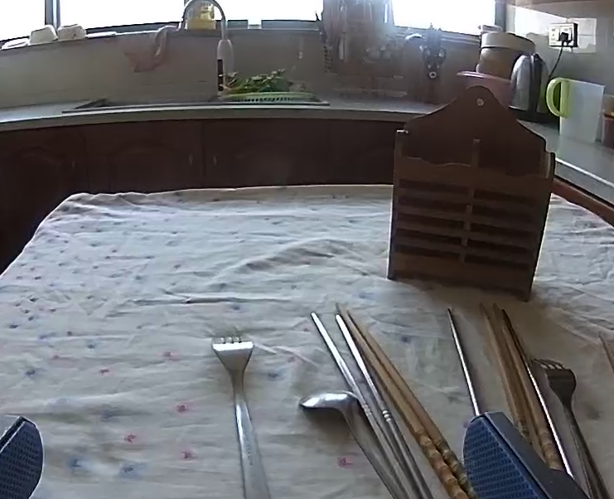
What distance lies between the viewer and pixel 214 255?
20.12 inches

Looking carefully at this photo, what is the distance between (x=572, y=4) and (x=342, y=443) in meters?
1.85

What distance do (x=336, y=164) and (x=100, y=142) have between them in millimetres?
686

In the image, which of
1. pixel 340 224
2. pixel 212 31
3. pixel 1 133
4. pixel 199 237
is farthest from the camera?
pixel 212 31

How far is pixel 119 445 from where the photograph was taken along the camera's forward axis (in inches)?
10.04

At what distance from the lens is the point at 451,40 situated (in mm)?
1814

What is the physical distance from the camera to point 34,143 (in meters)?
1.34

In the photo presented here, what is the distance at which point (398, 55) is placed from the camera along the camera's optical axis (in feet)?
5.68

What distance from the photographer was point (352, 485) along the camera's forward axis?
242 mm

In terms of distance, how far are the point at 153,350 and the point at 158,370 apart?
0.03m

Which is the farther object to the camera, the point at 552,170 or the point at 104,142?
the point at 104,142

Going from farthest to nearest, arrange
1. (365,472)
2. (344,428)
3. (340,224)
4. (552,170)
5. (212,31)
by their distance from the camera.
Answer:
(212,31), (340,224), (552,170), (344,428), (365,472)

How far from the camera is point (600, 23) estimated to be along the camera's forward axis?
4.537 feet

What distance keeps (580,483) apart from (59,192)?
59.23 inches

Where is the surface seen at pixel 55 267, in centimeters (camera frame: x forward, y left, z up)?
(47.0, 25.2, -1.7)

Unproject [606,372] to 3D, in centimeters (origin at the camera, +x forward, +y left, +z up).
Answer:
(33.8, -23.4, -9.0)

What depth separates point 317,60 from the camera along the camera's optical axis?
182.1 cm

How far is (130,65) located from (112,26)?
30.1 cm

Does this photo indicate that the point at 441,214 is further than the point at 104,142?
No

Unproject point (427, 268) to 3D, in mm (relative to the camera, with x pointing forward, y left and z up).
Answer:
(473, -113, -17)

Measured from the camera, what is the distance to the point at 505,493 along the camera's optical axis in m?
0.09

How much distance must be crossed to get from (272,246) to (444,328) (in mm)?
214

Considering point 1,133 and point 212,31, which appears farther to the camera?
point 212,31
